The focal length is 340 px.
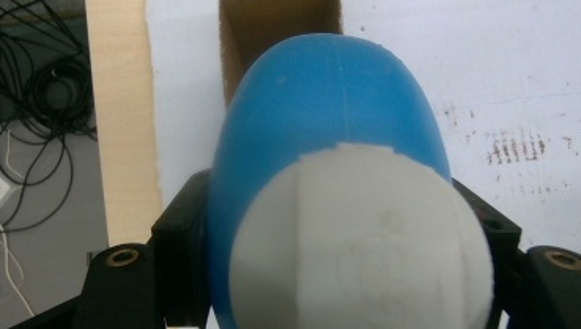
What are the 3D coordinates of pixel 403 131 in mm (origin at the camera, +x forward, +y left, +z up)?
(70, -23, 7)

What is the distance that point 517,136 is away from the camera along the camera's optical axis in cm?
43.2

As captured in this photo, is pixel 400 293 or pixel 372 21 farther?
pixel 372 21

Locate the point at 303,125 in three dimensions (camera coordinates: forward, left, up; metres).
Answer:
(0.068, -0.002, 0.008)

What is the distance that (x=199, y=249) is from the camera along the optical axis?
75 millimetres

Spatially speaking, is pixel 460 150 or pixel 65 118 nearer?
pixel 460 150

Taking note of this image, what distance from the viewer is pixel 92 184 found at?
1.14 meters

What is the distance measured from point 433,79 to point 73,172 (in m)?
1.16

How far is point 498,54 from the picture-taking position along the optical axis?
436mm

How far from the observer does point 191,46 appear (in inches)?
17.56

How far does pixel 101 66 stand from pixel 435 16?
1.470 ft

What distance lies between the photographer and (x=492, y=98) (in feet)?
1.43

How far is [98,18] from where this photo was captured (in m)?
0.46

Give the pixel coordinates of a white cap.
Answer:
(361, 255)

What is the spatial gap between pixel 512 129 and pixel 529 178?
0.07m

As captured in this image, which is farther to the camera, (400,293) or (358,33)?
(358,33)

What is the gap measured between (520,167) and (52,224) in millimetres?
1317

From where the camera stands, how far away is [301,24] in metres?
0.34
